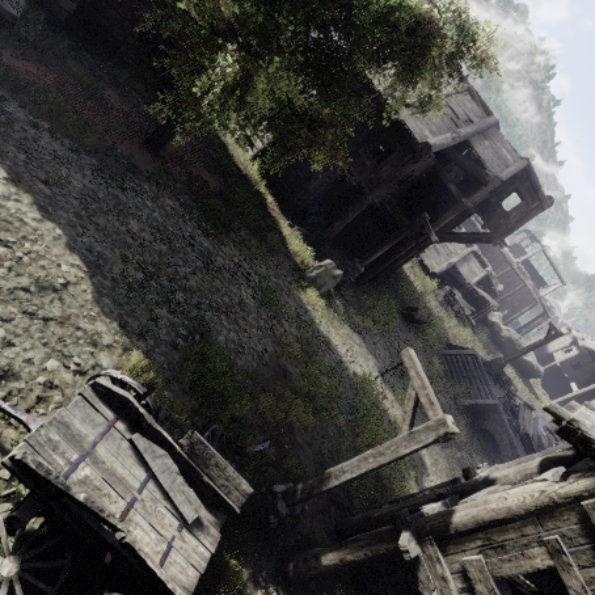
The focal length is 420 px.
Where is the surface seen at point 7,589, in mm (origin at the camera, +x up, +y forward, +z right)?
(-3208, 4840, -3188)

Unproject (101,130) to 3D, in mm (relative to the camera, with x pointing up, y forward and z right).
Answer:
(4784, 12077, -5565)

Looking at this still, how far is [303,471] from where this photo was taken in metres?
10.3

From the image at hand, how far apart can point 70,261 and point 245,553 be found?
6.37 metres

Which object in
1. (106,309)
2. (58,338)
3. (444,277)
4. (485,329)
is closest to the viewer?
(58,338)

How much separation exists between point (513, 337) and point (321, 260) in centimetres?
2893

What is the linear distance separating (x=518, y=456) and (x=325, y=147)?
64.6 feet

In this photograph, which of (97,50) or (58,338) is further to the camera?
(97,50)

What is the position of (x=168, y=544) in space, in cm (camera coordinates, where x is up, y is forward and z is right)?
(-335, 587, -174)

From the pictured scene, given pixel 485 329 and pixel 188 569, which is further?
pixel 485 329

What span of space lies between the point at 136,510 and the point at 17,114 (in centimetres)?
913

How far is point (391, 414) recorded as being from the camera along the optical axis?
16.2 metres

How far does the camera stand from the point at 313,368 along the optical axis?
12.6 meters

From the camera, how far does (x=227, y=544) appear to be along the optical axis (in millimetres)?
7497

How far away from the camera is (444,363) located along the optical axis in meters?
25.4

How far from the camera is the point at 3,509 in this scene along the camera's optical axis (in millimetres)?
5283

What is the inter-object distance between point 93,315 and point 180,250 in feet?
12.8

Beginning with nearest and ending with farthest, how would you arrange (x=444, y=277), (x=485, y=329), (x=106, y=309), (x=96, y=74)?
1. (x=106, y=309)
2. (x=96, y=74)
3. (x=444, y=277)
4. (x=485, y=329)

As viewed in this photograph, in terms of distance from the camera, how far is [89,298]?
821cm

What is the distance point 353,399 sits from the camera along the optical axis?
1425 cm

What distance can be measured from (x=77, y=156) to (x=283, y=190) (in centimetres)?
1033

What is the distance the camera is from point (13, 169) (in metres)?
8.65

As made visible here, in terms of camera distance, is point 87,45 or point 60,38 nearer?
point 60,38
